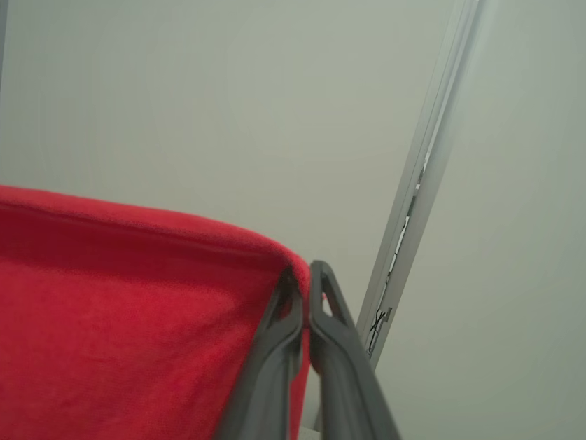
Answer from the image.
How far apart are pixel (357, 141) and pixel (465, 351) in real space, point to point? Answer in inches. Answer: roughly 18.7 in
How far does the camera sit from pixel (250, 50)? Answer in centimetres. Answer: About 72.8 cm from the camera.
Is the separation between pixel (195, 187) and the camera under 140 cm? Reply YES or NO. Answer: YES
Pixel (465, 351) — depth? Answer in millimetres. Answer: 670 mm, roughly.
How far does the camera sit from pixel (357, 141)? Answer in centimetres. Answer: Estimated at 69.5 cm.
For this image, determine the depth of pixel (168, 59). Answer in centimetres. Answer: Looks like 75.1 cm.
